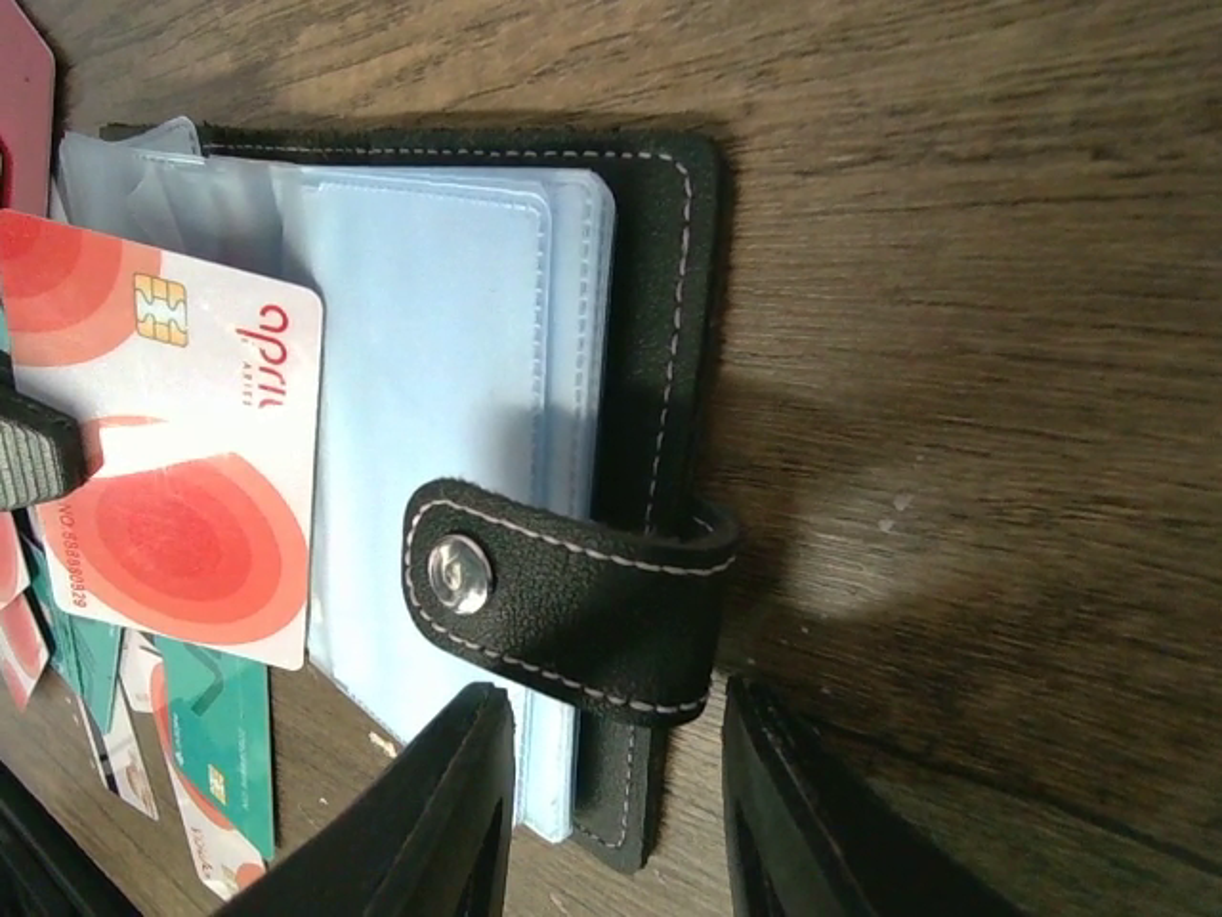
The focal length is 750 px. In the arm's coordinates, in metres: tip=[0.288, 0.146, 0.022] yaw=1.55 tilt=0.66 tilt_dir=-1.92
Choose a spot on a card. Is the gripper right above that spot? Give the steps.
Card: at (180, 358)
Where the gripper would land: (646, 706)
Gap right in the image ≈ -0.085 m
Gap up in the image ≈ 0.043 m
Image right, in the arm's axes = (cos(yaw), sin(yaw)) = (cos(1.55), sin(1.55)) = (0.021, 1.000)
Image up, in the arm's axes = (-sin(yaw), cos(yaw)) = (-1.000, 0.021)
Move = gap right × image right + gap up × image up = -0.085 × (0.021, 1.000) + 0.043 × (-1.000, 0.021) = (-0.045, -0.084) m
Goal = tip + move = (0.288, 0.146) + (-0.045, -0.084) = (0.243, 0.062) m
Length of the move = √((-0.045)² + (-0.084)²) = 0.095 m
Lined up (within 0.02 m)? 0.095 ≥ 0.02, so no
